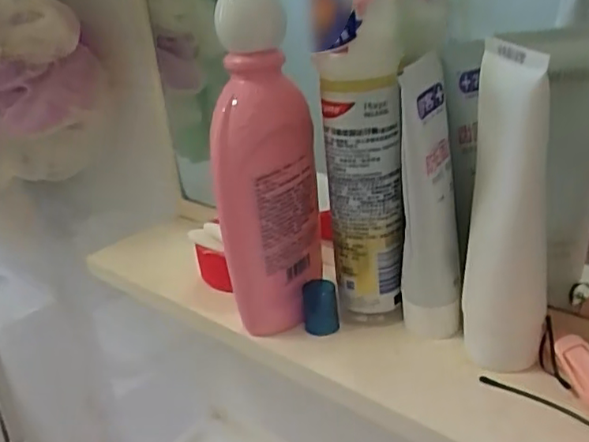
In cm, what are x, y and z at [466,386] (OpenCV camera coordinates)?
(8.1, 7.8, 28.8)

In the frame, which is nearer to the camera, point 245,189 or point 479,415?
point 479,415

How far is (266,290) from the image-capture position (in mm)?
331

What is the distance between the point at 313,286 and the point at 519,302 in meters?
0.109

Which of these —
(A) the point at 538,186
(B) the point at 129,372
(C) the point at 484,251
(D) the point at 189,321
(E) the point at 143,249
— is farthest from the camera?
(B) the point at 129,372

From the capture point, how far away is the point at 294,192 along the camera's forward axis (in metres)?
0.332

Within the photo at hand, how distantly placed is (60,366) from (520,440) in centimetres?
126.7

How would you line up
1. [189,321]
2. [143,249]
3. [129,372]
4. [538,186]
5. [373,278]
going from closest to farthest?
1. [538,186]
2. [373,278]
3. [189,321]
4. [143,249]
5. [129,372]

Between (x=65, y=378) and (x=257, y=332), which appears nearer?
(x=257, y=332)

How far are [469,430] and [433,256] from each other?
0.090 metres

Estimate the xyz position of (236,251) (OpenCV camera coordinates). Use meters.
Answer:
(-0.031, 0.016, 0.327)

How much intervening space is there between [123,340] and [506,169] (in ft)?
3.830

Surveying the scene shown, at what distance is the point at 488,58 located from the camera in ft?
0.896

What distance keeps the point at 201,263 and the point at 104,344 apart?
3.308 ft

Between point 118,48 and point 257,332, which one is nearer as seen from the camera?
point 257,332

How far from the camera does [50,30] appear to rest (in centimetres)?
46.0

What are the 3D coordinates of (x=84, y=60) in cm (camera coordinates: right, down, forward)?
(-17.0, -13.0, 49.5)

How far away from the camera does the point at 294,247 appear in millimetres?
339

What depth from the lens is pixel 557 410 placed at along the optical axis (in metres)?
0.270

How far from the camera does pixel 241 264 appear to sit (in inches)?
12.87

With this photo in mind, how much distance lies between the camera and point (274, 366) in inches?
13.16

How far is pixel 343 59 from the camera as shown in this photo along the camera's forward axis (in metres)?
0.296

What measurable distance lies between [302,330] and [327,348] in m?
0.024
